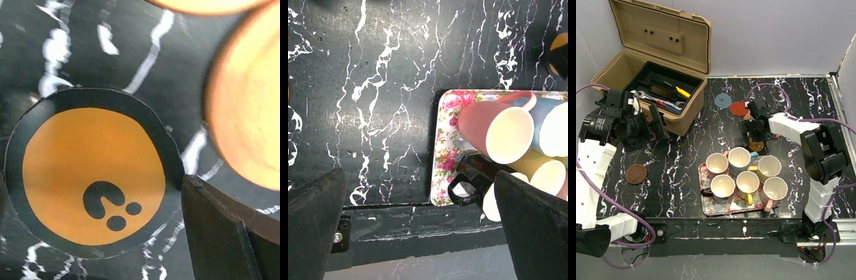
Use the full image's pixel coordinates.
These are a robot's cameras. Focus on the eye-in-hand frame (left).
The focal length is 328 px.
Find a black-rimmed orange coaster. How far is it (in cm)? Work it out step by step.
Position in the image: (94, 174)
Endpoints: (15, 210), (167, 133)
Size in pixels = sqrt((167 - 15)**2 + (210 - 133)**2) = 170 px
Actual size ~ 8.0 cm
Depth = focal length * actual size / size in pixels = 328 * 8.0 / 170 = 15.4 cm
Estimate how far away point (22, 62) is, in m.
0.13
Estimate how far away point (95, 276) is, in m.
0.18
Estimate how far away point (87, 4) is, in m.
0.12
